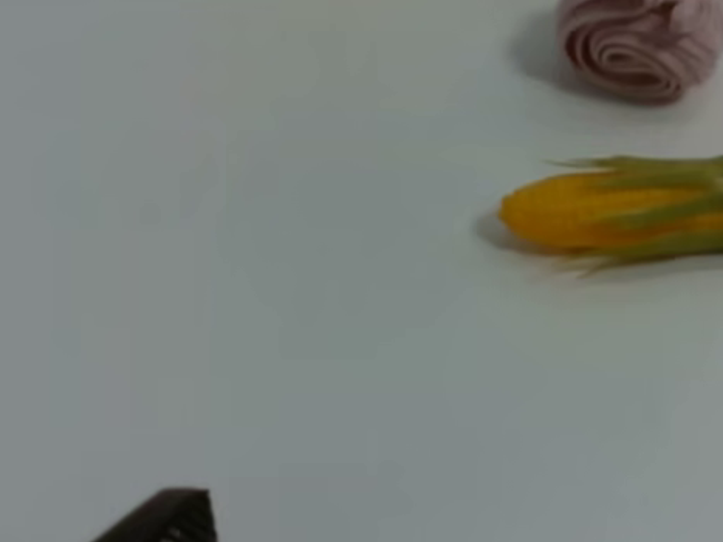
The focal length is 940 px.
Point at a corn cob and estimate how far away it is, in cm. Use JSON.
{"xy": [700, 203], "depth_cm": 43.5}
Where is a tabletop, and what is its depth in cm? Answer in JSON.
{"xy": [293, 335], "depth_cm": 42.9}
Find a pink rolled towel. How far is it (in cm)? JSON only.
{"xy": [647, 25], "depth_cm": 48.1}
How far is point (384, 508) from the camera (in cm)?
37.1
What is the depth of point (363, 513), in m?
0.37
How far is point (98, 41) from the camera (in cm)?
58.2
